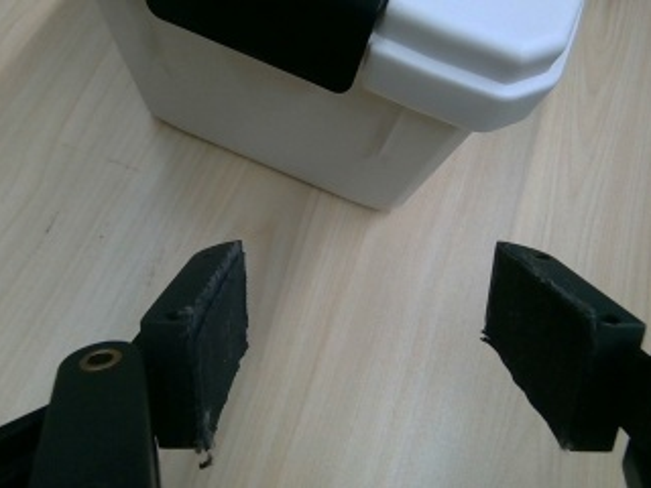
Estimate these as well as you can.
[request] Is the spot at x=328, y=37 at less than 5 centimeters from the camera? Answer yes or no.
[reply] No
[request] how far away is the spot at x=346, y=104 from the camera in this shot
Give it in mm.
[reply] About 163 millimeters from the camera.
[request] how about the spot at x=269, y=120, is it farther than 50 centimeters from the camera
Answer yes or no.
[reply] No
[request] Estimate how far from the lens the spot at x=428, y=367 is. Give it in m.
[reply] 0.235 meters.
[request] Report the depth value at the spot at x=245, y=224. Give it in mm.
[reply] It's about 244 millimeters away.
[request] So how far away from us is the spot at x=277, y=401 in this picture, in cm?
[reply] I'd say 22.1 centimeters.
